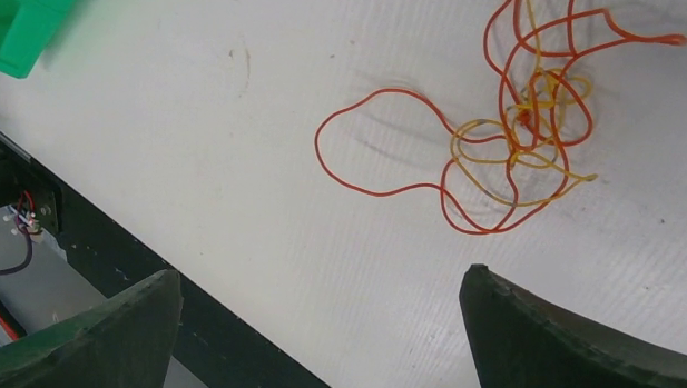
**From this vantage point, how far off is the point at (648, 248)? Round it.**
About 24 cm from the camera.

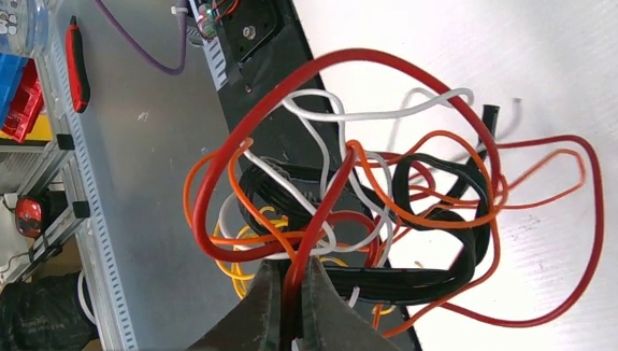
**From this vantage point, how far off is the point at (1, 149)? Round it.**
About 253 cm from the camera.

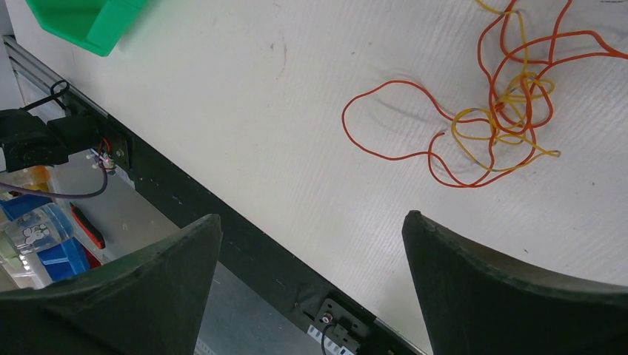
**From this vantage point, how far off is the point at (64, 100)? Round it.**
About 59 cm from the camera.

